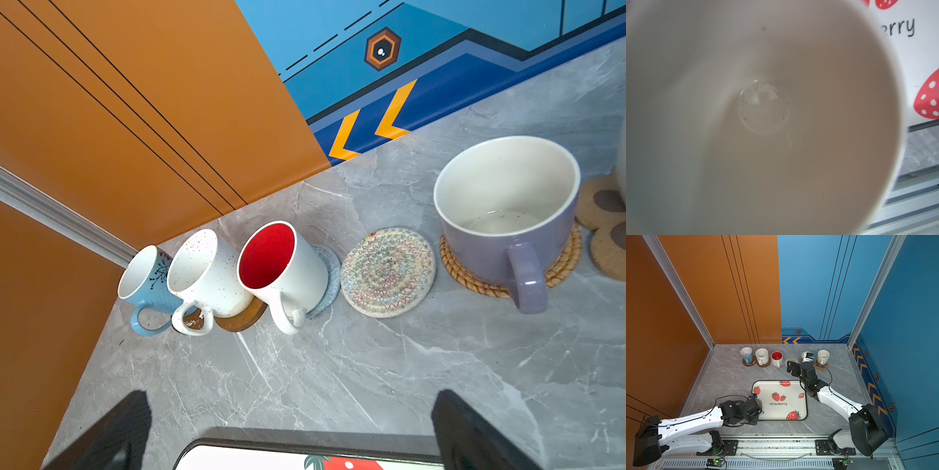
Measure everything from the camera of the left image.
will need to grip the bare woven coaster near (386, 272), how wide is it
Tell me briefly.
Approximately 0.106 m.
